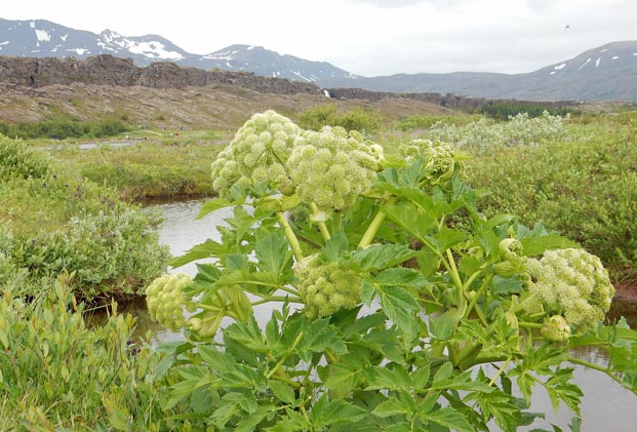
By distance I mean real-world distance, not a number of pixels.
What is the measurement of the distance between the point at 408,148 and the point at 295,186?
2.26ft

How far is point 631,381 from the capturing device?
233cm

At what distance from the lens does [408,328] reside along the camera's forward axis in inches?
72.7

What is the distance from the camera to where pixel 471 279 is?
7.69 feet

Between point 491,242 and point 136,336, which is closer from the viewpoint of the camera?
point 491,242

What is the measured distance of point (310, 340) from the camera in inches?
83.0

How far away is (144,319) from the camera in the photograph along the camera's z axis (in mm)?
8323

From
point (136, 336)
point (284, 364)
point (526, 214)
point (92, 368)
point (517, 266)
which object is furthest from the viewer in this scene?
point (526, 214)

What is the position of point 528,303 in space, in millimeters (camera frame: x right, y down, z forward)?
(918, 381, 2328)

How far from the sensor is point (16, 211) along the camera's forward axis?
10.6 meters

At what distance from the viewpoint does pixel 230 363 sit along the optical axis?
7.73 feet

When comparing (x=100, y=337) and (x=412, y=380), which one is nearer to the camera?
(x=412, y=380)

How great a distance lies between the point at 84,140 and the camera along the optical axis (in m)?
63.6

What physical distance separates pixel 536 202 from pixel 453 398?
31.1ft

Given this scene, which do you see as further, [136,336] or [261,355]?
[136,336]

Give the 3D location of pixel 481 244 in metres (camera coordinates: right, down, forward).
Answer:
(0.71, 0.13, 2.32)

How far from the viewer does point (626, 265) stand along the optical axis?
345 inches

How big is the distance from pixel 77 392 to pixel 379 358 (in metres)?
2.55

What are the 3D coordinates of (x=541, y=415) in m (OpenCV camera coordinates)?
(1.26, 1.13, 3.01)

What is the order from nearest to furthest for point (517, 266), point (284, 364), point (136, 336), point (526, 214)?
point (517, 266)
point (284, 364)
point (136, 336)
point (526, 214)

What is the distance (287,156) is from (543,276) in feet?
3.94

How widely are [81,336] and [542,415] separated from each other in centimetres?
374

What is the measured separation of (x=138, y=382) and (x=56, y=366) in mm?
624
